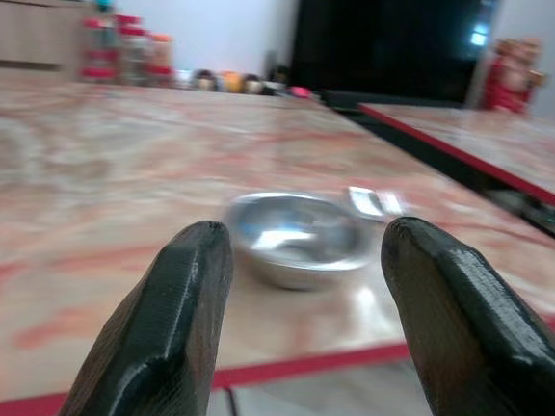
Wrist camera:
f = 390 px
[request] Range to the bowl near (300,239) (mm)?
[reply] approximately 353 mm
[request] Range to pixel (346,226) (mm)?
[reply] approximately 345 mm
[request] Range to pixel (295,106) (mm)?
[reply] approximately 1046 mm
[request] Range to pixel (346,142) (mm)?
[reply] approximately 826 mm
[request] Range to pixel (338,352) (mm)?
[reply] approximately 260 mm
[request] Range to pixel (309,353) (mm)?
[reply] approximately 253 mm
